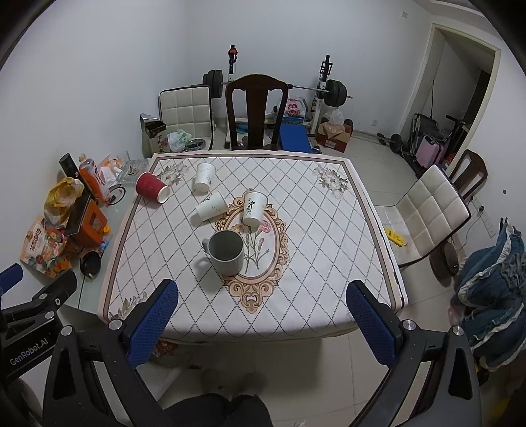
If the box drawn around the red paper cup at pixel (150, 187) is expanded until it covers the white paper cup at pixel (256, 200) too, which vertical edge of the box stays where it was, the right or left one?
Left

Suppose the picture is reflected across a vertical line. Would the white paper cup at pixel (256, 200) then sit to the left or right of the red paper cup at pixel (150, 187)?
Left

